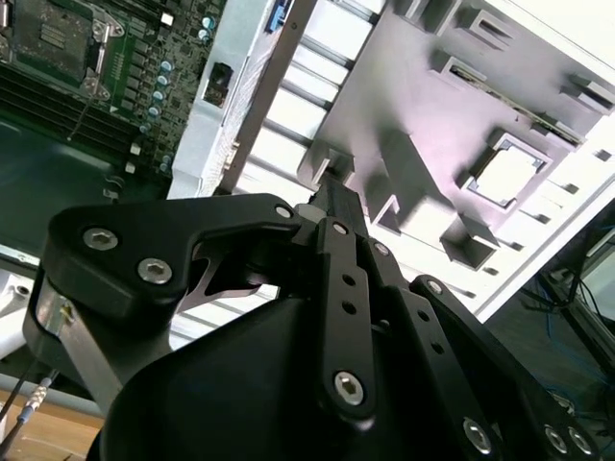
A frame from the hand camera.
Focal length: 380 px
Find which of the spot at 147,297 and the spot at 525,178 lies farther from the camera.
The spot at 525,178 is the more distant one.

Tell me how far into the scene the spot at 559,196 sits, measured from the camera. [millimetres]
Roughly 385 mm from the viewpoint.

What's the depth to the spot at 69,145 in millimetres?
Depth: 353 mm.

